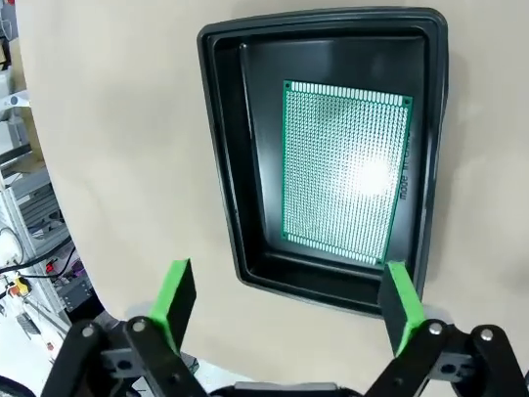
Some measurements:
width of the pale green BCB @ (x=346, y=173) in scene ... 0.078 m
distance camera to the pale green BCB @ (x=346, y=173) ... 0.220 m
